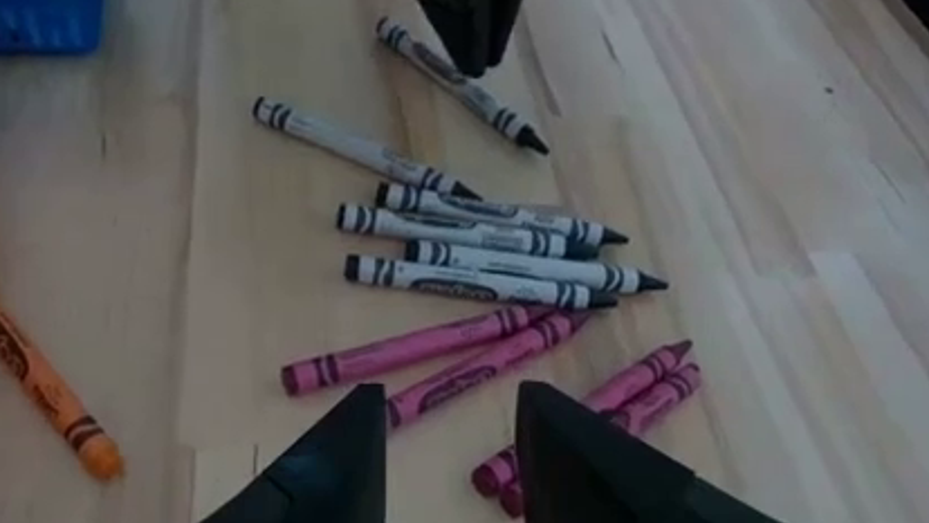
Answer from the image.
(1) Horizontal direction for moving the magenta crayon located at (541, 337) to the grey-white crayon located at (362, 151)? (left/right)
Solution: left
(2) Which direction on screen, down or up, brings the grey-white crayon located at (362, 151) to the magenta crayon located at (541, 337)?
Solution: down
